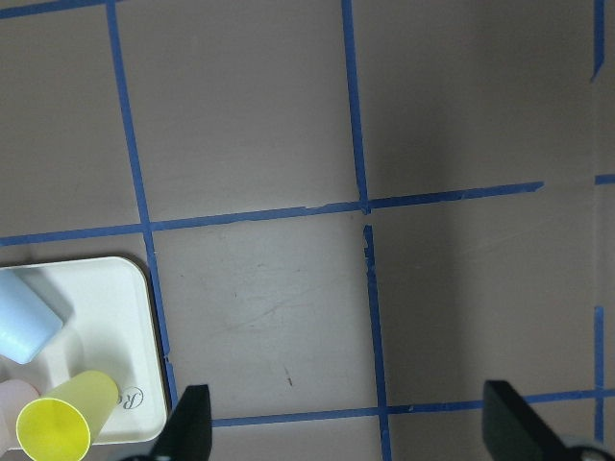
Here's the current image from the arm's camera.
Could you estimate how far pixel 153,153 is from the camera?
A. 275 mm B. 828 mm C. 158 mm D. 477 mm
D
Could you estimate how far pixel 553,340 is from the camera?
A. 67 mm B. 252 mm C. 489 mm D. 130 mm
C
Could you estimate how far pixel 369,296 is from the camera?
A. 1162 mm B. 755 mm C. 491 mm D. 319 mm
C
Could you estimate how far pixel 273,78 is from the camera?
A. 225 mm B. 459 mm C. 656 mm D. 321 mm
B
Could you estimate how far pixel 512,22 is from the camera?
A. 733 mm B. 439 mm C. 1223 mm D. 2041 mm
B
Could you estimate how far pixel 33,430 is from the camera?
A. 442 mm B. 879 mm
A
